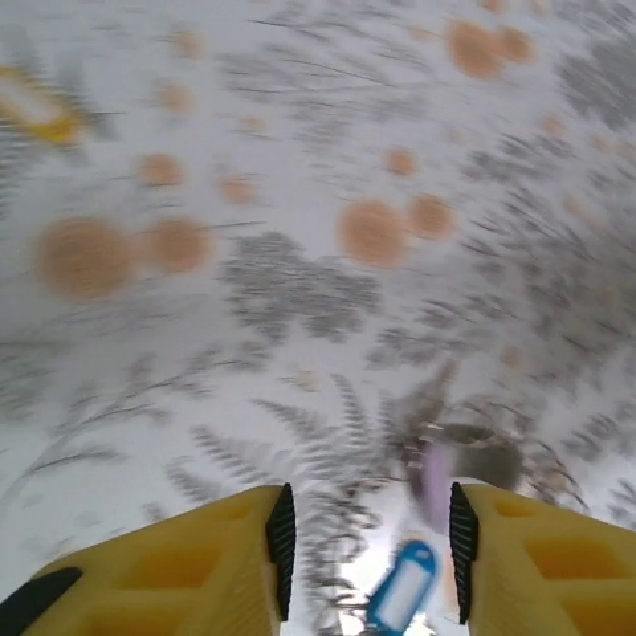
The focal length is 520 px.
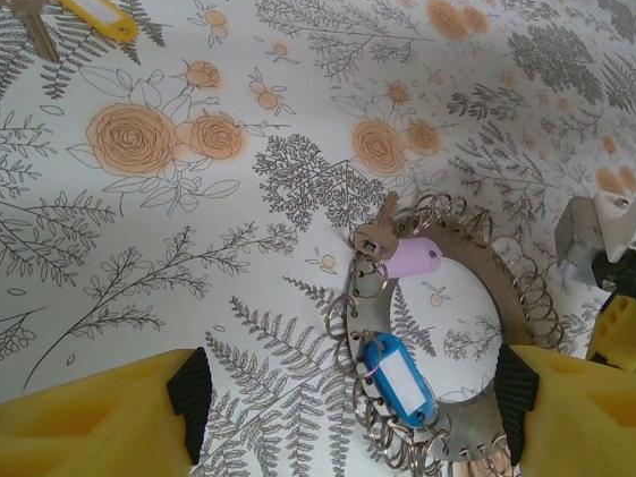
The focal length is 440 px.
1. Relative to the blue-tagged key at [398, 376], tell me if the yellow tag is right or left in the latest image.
left
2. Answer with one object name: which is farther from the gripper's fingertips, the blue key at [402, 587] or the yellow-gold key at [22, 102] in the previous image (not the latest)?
yellow-gold key
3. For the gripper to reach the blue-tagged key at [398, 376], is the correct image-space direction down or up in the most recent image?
down
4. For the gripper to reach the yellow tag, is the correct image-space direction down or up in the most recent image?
up
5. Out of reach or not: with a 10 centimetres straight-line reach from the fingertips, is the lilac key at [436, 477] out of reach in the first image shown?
Yes.
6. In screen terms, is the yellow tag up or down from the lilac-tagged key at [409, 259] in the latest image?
up
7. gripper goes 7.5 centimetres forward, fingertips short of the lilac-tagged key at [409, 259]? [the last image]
Yes.
